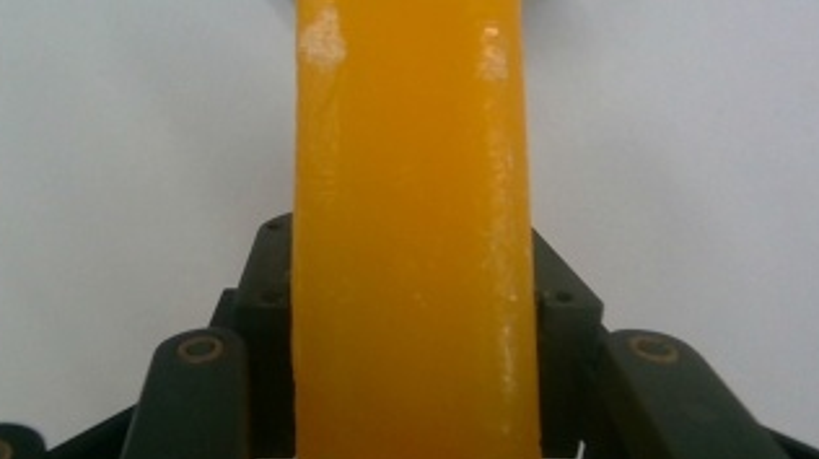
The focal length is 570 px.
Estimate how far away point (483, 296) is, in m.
0.069
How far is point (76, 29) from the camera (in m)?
0.216
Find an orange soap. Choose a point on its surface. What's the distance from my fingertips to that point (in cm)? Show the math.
Where the fingertips would meet: pixel (388, 258), depth ≈ 11.2 cm
Orange soap: pixel (410, 278), depth ≈ 7.0 cm
Ahead = object depth - fingertip depth = 7.0 - 11.2 = -4.2 cm
Right of the fingertips ≈ -0.1 cm
Down from the fingertips ≈ 0.0 cm
Total distance = √(ahead² + right² + down²) = √((-4.2)² + (-0.1)² + 0.0²) = 4.2 cm
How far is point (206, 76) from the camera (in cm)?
21.1
